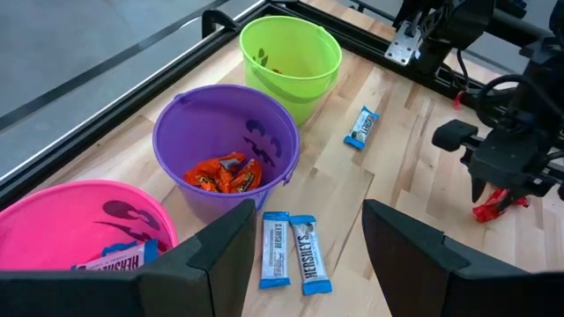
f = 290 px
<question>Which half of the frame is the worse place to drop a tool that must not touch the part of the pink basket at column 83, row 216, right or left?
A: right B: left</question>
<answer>B</answer>
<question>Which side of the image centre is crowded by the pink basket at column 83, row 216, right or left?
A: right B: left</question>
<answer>B</answer>
